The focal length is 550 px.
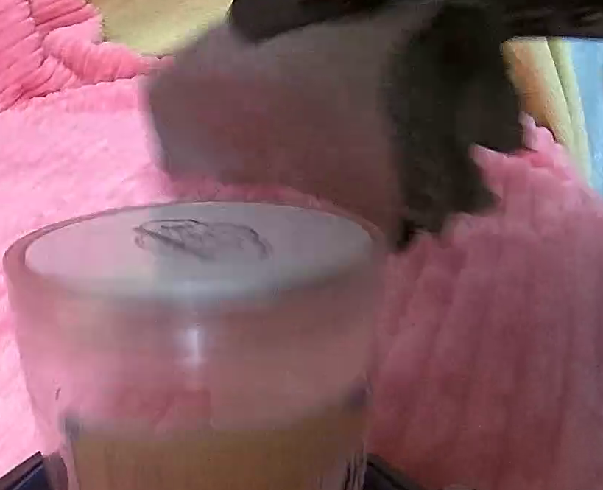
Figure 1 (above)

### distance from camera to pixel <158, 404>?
9.0 centimeters

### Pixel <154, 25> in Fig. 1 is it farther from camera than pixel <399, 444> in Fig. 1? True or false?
true

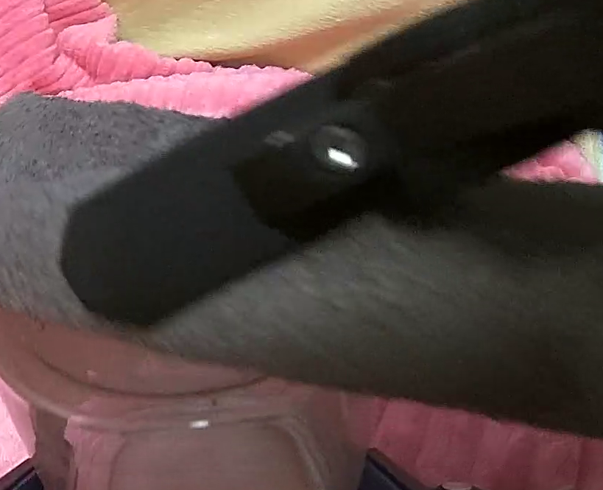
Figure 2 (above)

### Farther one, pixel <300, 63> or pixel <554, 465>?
pixel <300, 63>

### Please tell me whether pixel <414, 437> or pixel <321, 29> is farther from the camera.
pixel <321, 29>

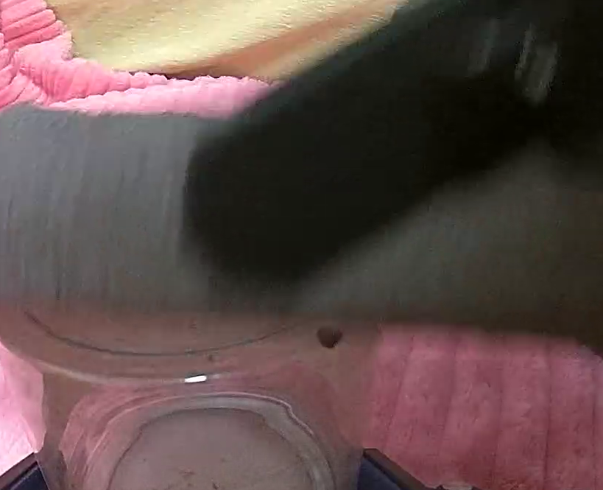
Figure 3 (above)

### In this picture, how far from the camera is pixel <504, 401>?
17.4 centimeters

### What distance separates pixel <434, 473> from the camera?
14.9 centimeters

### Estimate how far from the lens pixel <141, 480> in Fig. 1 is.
9.0 centimeters

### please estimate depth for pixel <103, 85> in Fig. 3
51.3 centimeters

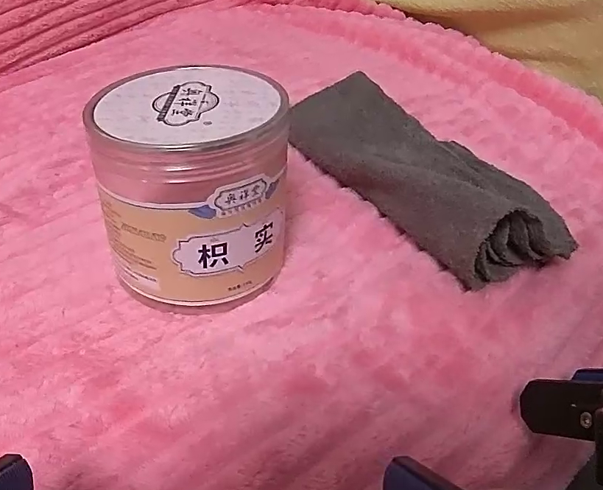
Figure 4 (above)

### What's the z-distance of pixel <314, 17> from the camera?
58.6 centimeters

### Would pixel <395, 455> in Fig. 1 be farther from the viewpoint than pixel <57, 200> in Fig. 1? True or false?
false

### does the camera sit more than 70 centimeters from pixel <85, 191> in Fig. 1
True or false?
false

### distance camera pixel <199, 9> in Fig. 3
51.6 centimeters

